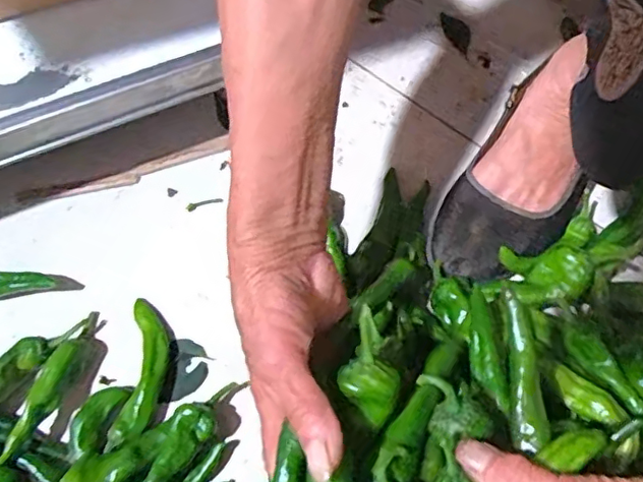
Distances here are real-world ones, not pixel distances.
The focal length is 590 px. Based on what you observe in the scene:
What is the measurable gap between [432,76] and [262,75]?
286 millimetres

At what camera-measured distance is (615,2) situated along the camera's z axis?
12.16 inches

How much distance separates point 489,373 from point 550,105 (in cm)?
20.7

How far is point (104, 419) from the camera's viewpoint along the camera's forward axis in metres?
0.420

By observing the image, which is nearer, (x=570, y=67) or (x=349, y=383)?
(x=349, y=383)

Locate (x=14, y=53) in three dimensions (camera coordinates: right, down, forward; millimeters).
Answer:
(-221, -137, 450)

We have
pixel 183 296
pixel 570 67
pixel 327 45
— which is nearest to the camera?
pixel 327 45

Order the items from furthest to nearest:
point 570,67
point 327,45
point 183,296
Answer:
point 183,296 > point 570,67 > point 327,45

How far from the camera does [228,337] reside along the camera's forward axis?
1.486ft

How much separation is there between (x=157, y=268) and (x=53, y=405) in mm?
121

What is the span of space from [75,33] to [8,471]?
0.312 meters

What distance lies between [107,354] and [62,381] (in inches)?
1.56

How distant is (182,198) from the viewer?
0.503m

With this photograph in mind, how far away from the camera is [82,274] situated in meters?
0.483

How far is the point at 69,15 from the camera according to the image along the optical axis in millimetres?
462

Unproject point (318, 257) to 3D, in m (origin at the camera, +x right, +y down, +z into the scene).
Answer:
(-0.001, 0.009, 0.332)

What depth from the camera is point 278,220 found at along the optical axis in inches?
12.31

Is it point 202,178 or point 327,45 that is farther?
point 202,178

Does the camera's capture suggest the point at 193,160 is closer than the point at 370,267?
No

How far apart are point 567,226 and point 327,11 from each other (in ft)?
0.896

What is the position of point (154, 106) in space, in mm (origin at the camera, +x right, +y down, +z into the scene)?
(-126, -103, 463)

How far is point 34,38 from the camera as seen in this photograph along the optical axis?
0.452 m

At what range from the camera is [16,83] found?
44.0 centimetres
